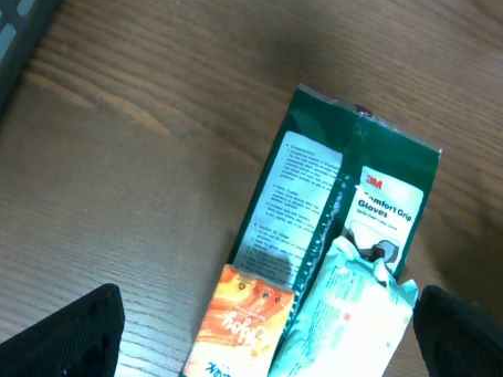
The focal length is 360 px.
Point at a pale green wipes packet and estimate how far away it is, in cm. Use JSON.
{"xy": [354, 317], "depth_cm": 24.8}
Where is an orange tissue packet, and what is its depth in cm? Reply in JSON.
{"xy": [250, 303], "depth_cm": 23.5}
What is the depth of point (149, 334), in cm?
26.0
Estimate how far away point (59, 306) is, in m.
0.25
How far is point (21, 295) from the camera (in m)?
0.25
